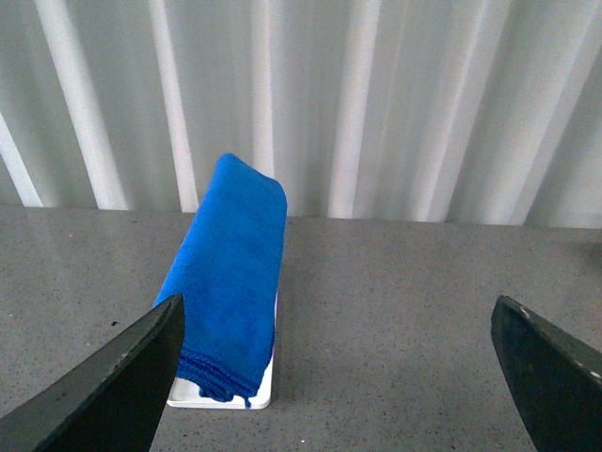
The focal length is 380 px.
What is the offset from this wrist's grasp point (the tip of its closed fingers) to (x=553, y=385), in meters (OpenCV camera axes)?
(0.044, 0.011, -0.023)

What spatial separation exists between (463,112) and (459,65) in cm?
7.4

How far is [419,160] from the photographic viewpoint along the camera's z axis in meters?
0.672

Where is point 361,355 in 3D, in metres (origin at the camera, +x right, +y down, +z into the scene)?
(0.072, 0.147, 0.443)

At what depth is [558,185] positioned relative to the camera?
27.40 inches

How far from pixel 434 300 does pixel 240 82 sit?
0.445m

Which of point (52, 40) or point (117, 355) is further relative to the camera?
point (52, 40)

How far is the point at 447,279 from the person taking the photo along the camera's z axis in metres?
0.575

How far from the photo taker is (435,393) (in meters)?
0.404

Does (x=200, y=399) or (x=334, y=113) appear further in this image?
(x=334, y=113)

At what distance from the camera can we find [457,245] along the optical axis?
2.179ft

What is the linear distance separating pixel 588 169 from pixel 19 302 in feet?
3.063

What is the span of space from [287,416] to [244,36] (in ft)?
1.681

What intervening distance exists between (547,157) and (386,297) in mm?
395

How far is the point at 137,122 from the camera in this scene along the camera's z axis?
63.8 centimetres

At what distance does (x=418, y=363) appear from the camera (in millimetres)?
438

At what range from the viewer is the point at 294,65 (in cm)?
56.8

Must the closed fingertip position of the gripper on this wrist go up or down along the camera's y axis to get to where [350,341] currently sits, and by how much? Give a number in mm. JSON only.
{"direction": "down", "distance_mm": 113}

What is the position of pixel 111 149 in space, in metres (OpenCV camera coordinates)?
(-0.324, -0.140, 0.639)

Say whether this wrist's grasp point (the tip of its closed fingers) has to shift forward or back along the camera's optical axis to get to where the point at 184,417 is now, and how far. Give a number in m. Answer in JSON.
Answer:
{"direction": "forward", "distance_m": 0.267}

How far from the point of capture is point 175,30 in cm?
52.8

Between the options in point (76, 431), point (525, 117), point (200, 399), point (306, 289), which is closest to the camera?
point (76, 431)

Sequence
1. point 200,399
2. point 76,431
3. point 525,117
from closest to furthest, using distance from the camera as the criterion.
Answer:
point 76,431 → point 200,399 → point 525,117

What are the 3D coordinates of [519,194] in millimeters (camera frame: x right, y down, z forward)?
(400, -67, 681)

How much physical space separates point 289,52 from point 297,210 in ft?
0.927

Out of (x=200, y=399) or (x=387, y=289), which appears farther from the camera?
(x=387, y=289)

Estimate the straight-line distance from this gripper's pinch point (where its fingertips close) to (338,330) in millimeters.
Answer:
391
